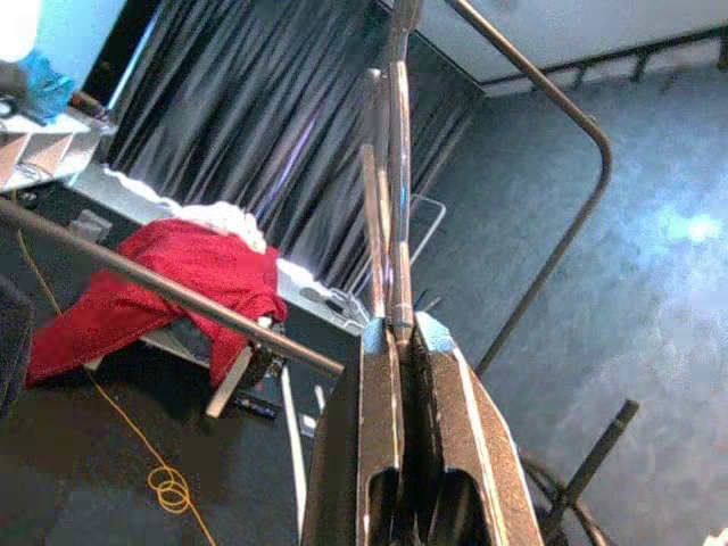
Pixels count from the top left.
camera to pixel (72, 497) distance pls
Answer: I'd estimate 1028 mm.
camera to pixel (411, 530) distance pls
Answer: I'd estimate 71 mm.
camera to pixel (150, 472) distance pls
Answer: I'd estimate 1205 mm.
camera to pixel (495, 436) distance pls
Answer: I'd estimate 71 mm.
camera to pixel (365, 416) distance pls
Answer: I'd estimate 72 mm.
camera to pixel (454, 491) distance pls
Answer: I'd estimate 65 mm.
